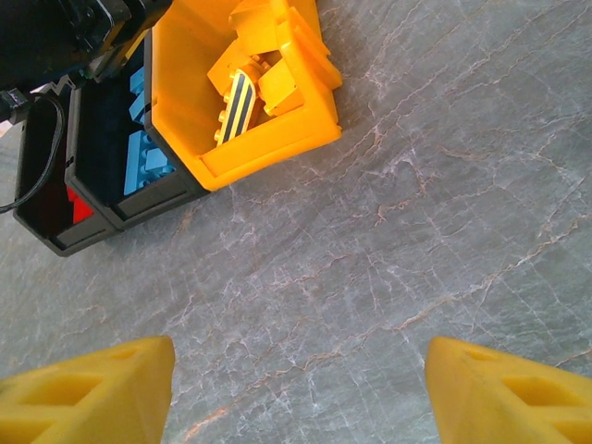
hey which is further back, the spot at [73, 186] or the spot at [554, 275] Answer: The spot at [73, 186] is deeper.
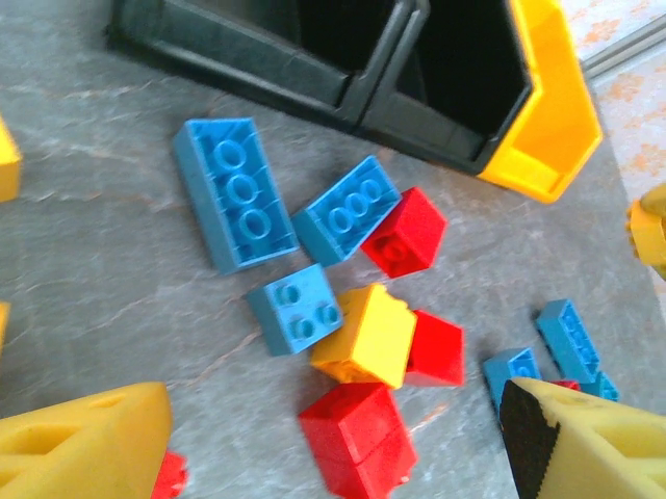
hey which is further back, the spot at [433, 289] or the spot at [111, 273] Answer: The spot at [433, 289] is deeper.
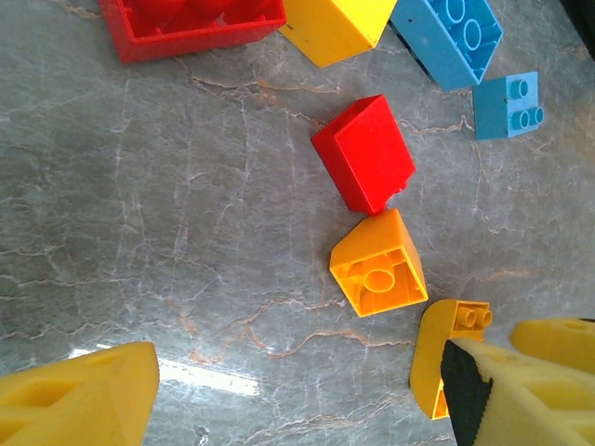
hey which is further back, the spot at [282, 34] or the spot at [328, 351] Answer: The spot at [328, 351] is deeper.
